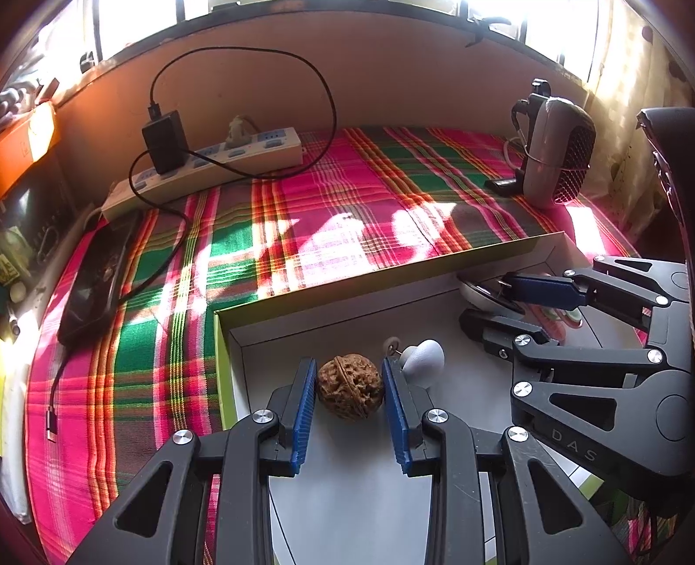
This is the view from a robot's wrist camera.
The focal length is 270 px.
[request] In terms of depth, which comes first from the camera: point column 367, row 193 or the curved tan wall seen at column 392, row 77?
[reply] Point column 367, row 193, it seems.
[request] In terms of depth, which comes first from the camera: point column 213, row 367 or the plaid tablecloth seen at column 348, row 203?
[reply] Point column 213, row 367, it seems.
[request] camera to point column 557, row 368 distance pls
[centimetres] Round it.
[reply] 8 cm.
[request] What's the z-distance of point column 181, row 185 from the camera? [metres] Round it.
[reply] Close to 0.24 m.
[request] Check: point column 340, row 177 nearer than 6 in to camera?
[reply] nope
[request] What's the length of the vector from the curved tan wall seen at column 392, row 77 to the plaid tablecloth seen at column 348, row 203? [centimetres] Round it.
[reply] About 27 cm.
